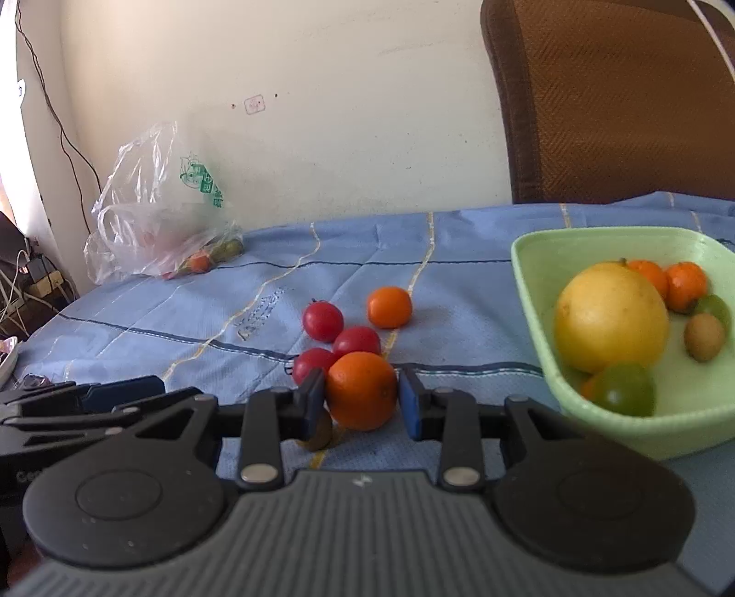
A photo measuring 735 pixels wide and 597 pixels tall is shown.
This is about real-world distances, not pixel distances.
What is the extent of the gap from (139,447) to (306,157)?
0.445m

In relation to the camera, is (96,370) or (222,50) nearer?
(96,370)

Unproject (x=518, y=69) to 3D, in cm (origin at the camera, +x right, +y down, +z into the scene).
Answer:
(16.5, -23.4, 27.2)

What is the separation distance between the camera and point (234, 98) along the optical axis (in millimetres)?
424

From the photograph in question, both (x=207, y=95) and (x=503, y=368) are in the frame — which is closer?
(x=503, y=368)

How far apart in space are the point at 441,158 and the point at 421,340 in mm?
254

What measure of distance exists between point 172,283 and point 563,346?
0.491m

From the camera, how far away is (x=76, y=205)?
617 millimetres

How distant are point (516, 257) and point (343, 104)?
314 mm

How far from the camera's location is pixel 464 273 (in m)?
0.300

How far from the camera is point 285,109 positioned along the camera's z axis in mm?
411

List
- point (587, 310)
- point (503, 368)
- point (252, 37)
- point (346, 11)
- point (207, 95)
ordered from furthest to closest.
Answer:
point (207, 95) → point (252, 37) → point (346, 11) → point (503, 368) → point (587, 310)

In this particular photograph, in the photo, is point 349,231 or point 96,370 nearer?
point 96,370

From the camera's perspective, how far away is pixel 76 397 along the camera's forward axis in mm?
142

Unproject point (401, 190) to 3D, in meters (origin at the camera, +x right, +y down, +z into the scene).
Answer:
(0.053, -0.133, 0.421)

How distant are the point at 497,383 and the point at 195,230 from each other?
0.467m

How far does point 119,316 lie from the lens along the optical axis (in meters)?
0.388

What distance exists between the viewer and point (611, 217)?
0.899 ft

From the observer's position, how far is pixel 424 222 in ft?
1.321

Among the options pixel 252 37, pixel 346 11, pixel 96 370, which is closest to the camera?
pixel 96 370

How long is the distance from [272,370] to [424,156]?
0.304 metres

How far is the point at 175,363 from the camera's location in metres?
0.255

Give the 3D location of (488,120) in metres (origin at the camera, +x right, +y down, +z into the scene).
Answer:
(0.147, -0.198, 0.334)
